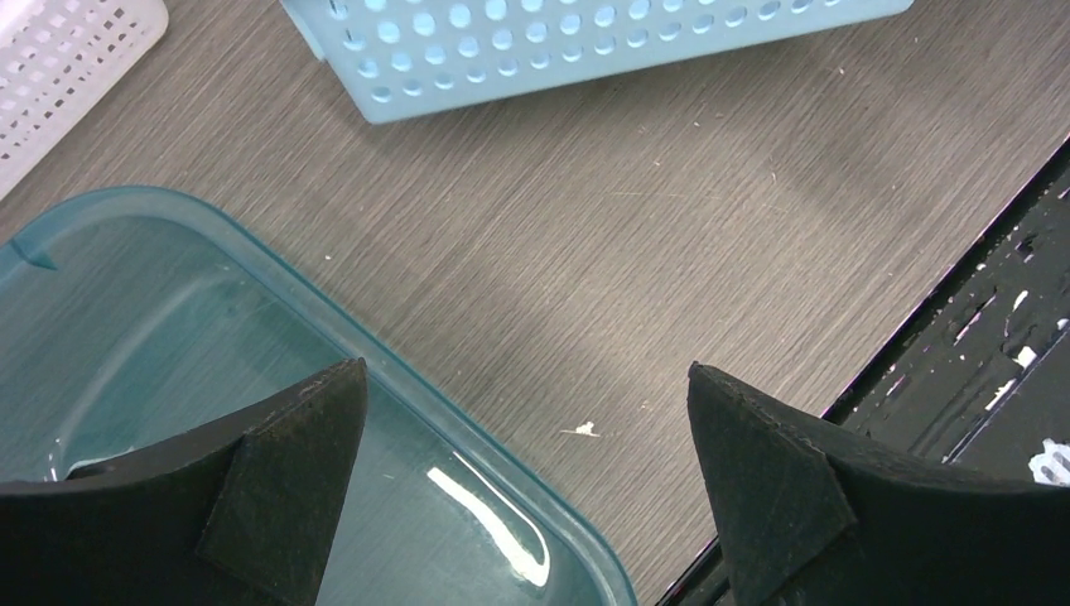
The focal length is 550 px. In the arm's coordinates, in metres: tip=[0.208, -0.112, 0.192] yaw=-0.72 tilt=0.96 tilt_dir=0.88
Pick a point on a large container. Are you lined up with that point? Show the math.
Large container: at (158, 309)
Going straight down, the gripper lands at: (543, 362)
Gap right in the picture ≈ -0.240 m
Gap up in the picture ≈ 0.032 m
Picture right, in the arm's axes = (cos(yaw), sin(yaw)) = (cos(-0.72), sin(-0.72)) = (0.752, -0.659)
Picture up, in the arm's axes = (-sin(yaw), cos(yaw)) = (0.659, 0.752)
Move = gap right × picture right + gap up × picture up = -0.240 × (0.752, -0.659) + 0.032 × (0.659, 0.752) = (-0.159, 0.182) m
Goal = tip + move = (0.208, -0.112) + (-0.159, 0.182) = (0.049, 0.070) m
Length of the move = √((-0.159)² + 0.182²) = 0.242 m
Lined up (within 0.02 m)? 0.242 ≥ 0.02, so no
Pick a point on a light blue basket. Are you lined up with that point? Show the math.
Light blue basket: at (425, 56)
Going straight down, the gripper lands at: (543, 362)
Gap right in the picture ≈ -0.049 m
Gap up in the picture ≈ 0.134 m
Picture right, in the arm's axes = (cos(yaw), sin(yaw)) = (cos(-0.72), sin(-0.72)) = (0.752, -0.659)
Picture up, in the arm's axes = (-sin(yaw), cos(yaw)) = (0.659, 0.752)
Move = gap right × picture right + gap up × picture up = -0.049 × (0.752, -0.659) + 0.134 × (0.659, 0.752) = (0.051, 0.133) m
Goal = tip + move = (0.208, -0.112) + (0.051, 0.133) = (0.259, 0.021) m
Length of the move = √(0.051² + 0.133²) = 0.142 m
Lined up (within 0.02 m)? 0.142 ≥ 0.02, so no
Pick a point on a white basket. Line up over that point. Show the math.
White basket: at (72, 41)
Going straight down, the gripper lands at: (543, 362)
Gap right in the picture ≈ -0.278 m
Gap up in the picture ≈ 0.190 m
Picture right, in the arm's axes = (cos(yaw), sin(yaw)) = (cos(-0.72), sin(-0.72)) = (0.752, -0.659)
Picture up, in the arm's axes = (-sin(yaw), cos(yaw)) = (0.659, 0.752)
Move = gap right × picture right + gap up × picture up = -0.278 × (0.752, -0.659) + 0.190 × (0.659, 0.752) = (-0.084, 0.326) m
Goal = tip + move = (0.208, -0.112) + (-0.084, 0.326) = (0.124, 0.214) m
Length of the move = √((-0.084)² + 0.326²) = 0.337 m
Lined up before moving (within 0.02 m)? 0.337 ≥ 0.02, so no
